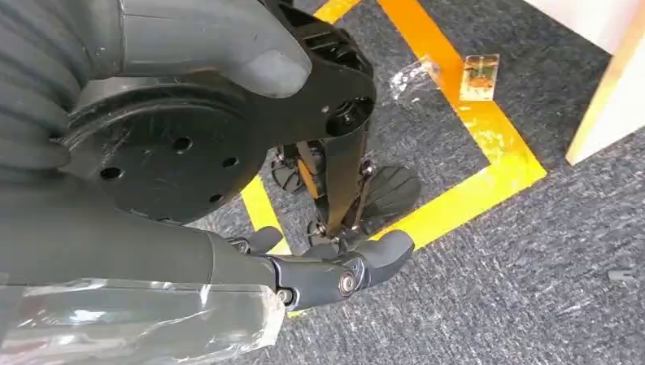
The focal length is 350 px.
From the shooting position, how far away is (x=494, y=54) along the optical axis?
2.099 ft

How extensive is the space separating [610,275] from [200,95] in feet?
1.998

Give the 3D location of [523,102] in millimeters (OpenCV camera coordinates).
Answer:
(342, -137, 602)

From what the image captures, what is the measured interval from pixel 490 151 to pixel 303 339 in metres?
0.487

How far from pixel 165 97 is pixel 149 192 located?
55mm

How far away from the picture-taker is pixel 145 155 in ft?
0.515

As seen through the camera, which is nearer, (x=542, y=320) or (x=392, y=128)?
(x=542, y=320)

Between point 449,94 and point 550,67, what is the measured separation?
0.164 meters

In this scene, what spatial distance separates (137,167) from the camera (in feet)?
0.524

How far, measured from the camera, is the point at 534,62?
1.997 ft

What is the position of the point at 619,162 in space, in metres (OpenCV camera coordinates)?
(0.444, -0.031, 0.529)

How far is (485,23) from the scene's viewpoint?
0.660 m

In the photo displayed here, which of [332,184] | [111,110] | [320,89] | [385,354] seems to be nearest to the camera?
[111,110]

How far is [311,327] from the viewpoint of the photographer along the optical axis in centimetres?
67.5

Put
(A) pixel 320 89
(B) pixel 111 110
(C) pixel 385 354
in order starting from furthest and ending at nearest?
(C) pixel 385 354 > (A) pixel 320 89 > (B) pixel 111 110

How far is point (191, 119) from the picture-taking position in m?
0.156

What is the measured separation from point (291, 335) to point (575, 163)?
1.903ft

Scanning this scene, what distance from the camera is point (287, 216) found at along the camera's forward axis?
29.59 inches

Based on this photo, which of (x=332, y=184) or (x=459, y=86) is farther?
(x=459, y=86)

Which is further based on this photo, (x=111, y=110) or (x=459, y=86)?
(x=459, y=86)

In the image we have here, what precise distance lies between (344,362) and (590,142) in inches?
20.46

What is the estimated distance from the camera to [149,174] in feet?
0.546

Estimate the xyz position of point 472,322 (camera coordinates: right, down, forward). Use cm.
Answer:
(24.0, 22.4, 56.2)
